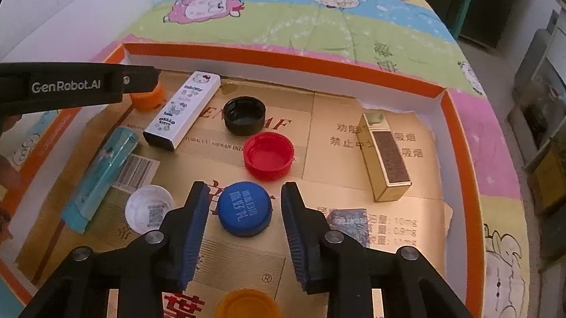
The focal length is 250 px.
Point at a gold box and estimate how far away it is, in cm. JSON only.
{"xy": [385, 156], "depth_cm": 13.5}
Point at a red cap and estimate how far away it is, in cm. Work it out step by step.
Position in the image: (269, 155)
Endpoints: (243, 156), (294, 156)
Apparent span = 294 - 243 = 51 px
Real span ≈ 3.1 cm
Depth = focal length × real span / apparent span = 250 × 3.1 / 51 = 15.2 cm
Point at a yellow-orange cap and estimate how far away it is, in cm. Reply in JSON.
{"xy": [248, 317], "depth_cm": 9.7}
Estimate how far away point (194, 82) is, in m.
0.201
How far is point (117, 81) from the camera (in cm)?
10.4
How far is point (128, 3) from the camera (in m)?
0.329
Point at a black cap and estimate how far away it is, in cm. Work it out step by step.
Position in the image: (244, 115)
Endpoints: (222, 116), (265, 116)
Apparent span = 265 - 222 = 43 px
Real span ≈ 3.0 cm
Depth = focal length × real span / apparent span = 250 × 3.0 / 43 = 17.4 cm
